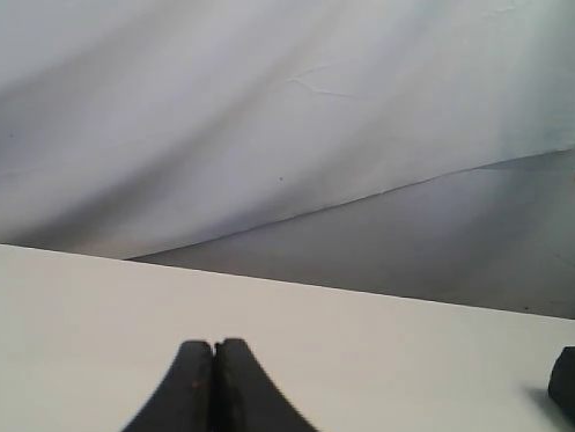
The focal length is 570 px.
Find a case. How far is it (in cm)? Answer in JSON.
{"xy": [570, 389], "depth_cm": 50.1}
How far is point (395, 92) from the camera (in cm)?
84.8
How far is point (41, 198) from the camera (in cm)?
87.8
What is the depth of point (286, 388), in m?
0.496
